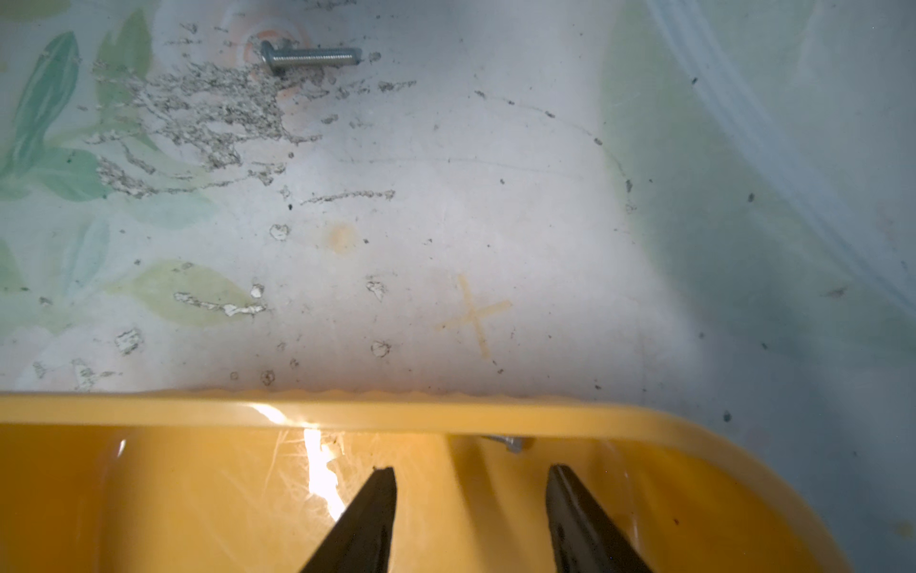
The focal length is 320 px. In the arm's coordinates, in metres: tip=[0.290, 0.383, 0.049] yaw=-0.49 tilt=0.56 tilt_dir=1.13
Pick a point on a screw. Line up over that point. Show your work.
Screw: pixel (326, 56)
Spot straight below the gripper: (467, 441)
Error right in the image ~ -0.063 m
Error up in the image ~ 0.154 m
Image right, in the arm's axes = (cos(yaw), sin(yaw)) = (cos(-0.49), sin(-0.49)) = (0.882, -0.471)
Image up, in the arm's axes = (-sin(yaw), cos(yaw)) = (0.471, 0.882)
Move = error right * image right + error up * image up = -0.063 * (0.882, -0.471) + 0.154 * (0.471, 0.882) = (0.017, 0.166) m
Goal = tip + move = (0.290, 0.383) + (0.017, 0.166) = (0.307, 0.549) m
Distance to move = sqrt(0.017**2 + 0.166**2) = 0.167 m
Already lined up (within 0.02 m)? 0.167 >= 0.02, so no
